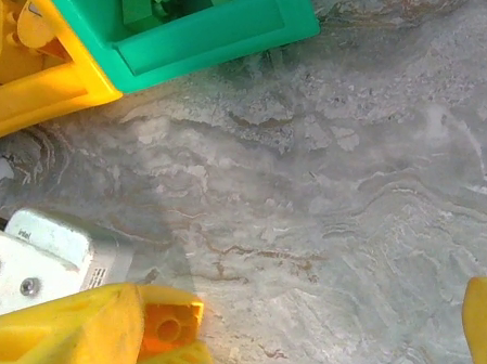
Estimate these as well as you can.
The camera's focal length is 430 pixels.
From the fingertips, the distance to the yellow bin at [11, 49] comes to 28.4 centimetres.
